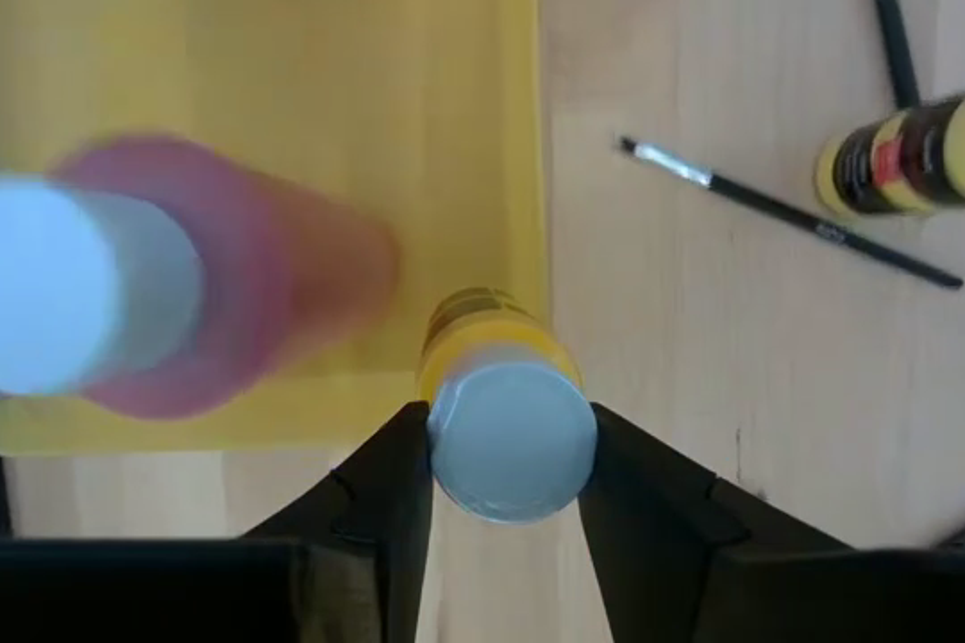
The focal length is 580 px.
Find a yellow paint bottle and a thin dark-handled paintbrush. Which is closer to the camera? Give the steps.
Yellow paint bottle: at (926, 161), depth ≈ 16.3 cm
Thin dark-handled paintbrush: at (699, 175), depth ≈ 21.9 cm
Depths: 16.3 < 21.9
Closer to the camera: yellow paint bottle
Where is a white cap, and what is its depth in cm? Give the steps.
Position in the image: (59, 288)
Endpoints: (37, 394), (81, 190)
Size in pixels = √((81 - 37)² + (394 - 190)²) = 209 px
Real size ≈ 2.6 cm
Depth = focal length · real size / size in pixels = 580 · 2.6 / 209 = 7.2 cm
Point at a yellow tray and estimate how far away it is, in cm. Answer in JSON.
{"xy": [365, 97], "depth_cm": 22.5}
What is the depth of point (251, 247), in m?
0.095
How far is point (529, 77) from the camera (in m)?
0.221
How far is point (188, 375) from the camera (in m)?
0.098
